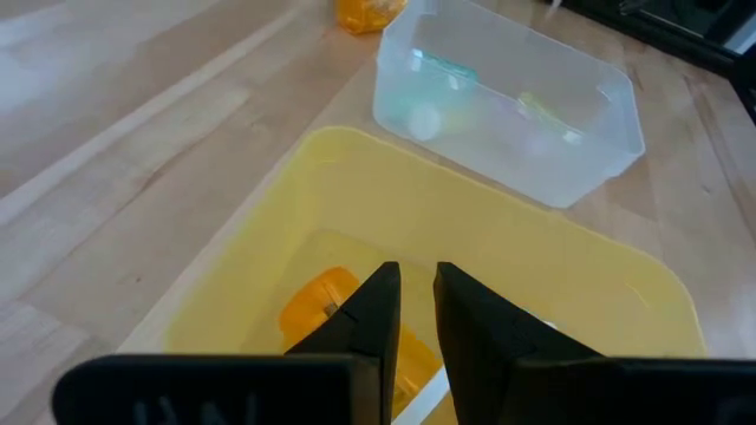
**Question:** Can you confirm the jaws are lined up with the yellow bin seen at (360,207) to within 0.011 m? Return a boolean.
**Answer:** false

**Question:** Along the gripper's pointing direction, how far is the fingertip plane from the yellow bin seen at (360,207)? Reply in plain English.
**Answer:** The approach-axis offset between the TCP and the yellow bin seen at (360,207) is 10.5 cm.

